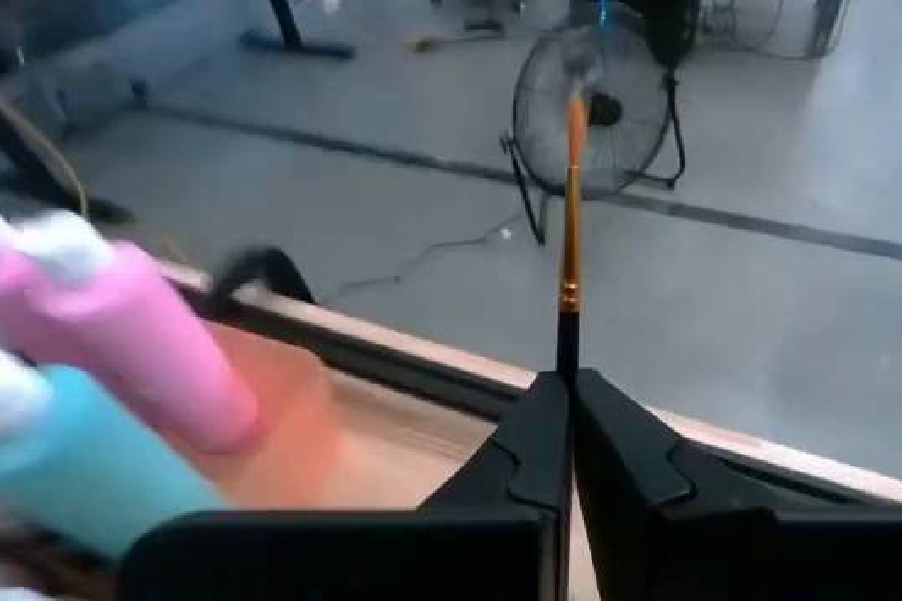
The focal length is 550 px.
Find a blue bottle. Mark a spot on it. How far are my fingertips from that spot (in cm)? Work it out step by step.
Where the fingertips would meet: at (573, 389), depth: about 10.9 cm
Blue bottle: at (77, 466), depth: about 20.8 cm
Forward = object depth - fingertip depth = 20.8 - 10.9 = 9.9 cm
Right of the fingertips: about -18.1 cm
Down from the fingertips: about 4.7 cm
Total distance = sqrt(forward^2 + right^2 + down^2) = sqrt(9.9^2 + (-18.1)^2 + 4.7^2) = 21.2 cm
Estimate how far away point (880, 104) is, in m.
2.148
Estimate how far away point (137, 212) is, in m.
2.013
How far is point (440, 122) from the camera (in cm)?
229.2
